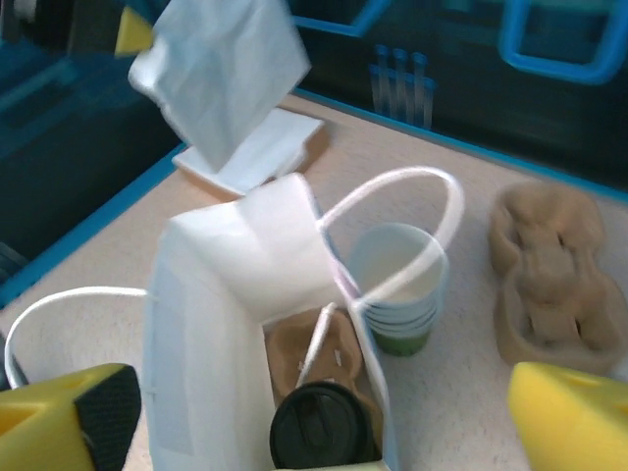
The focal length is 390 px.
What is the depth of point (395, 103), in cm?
72.0
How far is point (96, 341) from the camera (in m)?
0.574
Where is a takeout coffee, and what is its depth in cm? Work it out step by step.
Position in the image: (319, 428)
Edges: (271, 428), (370, 418)
Size in pixels = sqrt((370 - 271)^2 + (428 - 418)^2) = 100 px
Physical size: about 8.6 cm
Distance = focal length * physical size / size in pixels = 390 * 8.6 / 100 = 33.5 cm
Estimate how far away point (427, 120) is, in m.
0.695
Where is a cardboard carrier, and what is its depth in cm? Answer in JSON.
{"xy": [545, 276], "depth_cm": 39.0}
